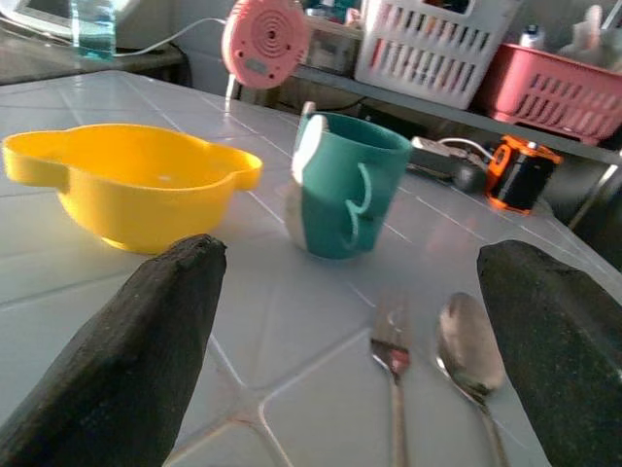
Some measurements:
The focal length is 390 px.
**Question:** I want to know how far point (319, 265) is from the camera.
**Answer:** 28.8 centimeters.

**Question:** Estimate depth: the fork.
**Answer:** 20.4 centimeters.

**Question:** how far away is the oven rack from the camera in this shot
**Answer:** This photo doesn't show any oven rack.

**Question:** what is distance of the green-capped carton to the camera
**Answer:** The camera can't see the green-capped carton from here.

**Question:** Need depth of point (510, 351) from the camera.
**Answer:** 8.7 centimeters.

